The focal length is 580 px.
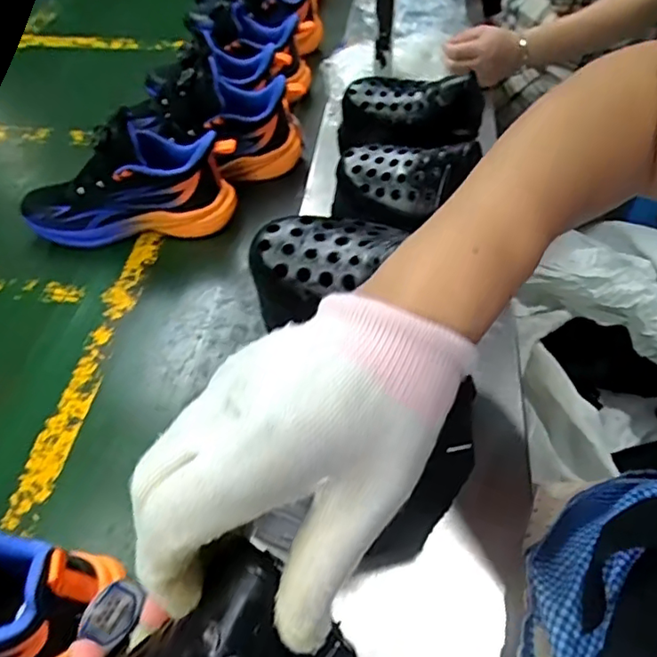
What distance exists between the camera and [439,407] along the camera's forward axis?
0.201 m

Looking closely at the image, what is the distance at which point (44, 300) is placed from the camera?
2.117ft

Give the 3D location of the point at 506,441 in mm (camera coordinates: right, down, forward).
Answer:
(150, 95, 488)

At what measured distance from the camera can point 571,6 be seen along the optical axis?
1092mm

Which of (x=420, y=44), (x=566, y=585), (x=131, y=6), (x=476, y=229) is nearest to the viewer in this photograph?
(x=476, y=229)

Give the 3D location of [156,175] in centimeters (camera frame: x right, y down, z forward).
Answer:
(-19.0, -16.9, 63.9)

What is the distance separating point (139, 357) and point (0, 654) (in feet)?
0.947

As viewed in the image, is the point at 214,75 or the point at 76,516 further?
the point at 214,75

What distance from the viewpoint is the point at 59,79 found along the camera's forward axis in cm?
115.2

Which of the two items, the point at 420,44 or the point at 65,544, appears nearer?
the point at 65,544

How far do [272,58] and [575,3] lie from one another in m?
0.647

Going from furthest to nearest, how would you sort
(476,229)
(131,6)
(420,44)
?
(131,6), (420,44), (476,229)

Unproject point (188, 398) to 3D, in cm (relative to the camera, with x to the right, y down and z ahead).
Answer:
(-13.4, 6.7, 55.4)

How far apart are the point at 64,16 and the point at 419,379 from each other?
138.5 centimetres

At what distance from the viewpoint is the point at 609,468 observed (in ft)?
2.413

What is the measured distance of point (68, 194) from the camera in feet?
2.199

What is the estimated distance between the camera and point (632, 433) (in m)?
1.003

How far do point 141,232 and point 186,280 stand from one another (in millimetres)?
94

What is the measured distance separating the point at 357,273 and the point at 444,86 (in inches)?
11.62

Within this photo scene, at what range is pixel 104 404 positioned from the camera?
0.554 meters

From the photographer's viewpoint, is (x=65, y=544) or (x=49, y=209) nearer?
(x=65, y=544)

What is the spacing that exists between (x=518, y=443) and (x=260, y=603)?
0.349 metres

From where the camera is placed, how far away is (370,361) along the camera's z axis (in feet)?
0.625
